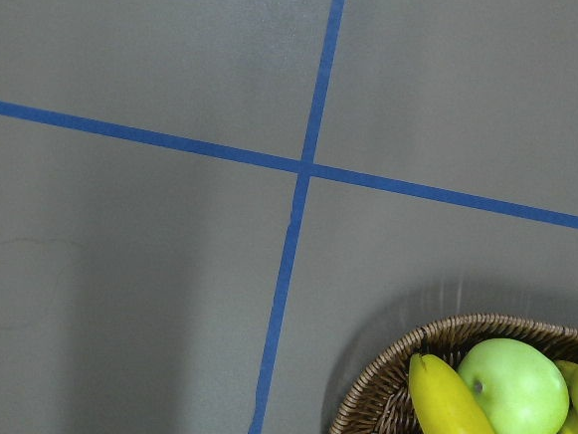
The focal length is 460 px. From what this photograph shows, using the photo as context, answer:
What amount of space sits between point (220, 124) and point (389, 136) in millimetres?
134

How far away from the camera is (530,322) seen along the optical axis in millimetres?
330

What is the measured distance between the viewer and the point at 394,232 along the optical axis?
368 mm

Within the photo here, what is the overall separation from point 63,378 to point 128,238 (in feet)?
0.38

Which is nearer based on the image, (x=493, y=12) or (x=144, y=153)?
(x=144, y=153)

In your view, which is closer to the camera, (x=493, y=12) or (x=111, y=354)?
(x=111, y=354)

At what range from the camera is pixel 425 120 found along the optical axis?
0.37 meters

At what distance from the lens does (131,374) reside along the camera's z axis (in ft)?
1.15

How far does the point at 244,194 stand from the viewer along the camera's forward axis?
35.7 cm

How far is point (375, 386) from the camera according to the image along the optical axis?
0.34 metres

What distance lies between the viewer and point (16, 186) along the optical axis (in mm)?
341

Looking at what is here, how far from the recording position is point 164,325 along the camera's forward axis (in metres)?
0.35

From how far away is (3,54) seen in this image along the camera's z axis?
0.34 meters

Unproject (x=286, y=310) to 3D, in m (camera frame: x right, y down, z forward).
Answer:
(-0.002, 0.073, 0.360)

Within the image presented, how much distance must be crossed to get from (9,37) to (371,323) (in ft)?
1.17

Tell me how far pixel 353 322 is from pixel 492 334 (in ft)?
0.34

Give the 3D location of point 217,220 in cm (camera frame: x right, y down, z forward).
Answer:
(-5.6, 0.3, 35.5)

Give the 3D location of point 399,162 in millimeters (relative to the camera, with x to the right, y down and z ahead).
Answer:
(88, -43, 368)

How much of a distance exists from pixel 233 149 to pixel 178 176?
0.05 m

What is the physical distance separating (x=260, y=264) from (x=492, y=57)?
252 millimetres
